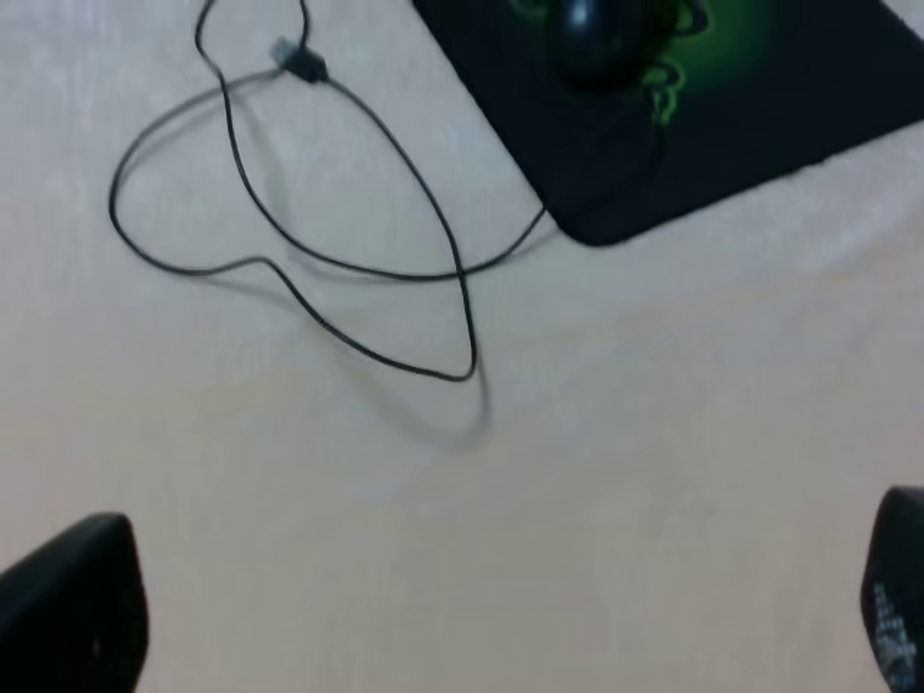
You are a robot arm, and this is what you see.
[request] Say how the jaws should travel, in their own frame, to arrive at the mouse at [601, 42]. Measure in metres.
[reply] right: 0.067, then up: 0.044, then forward: 0.376
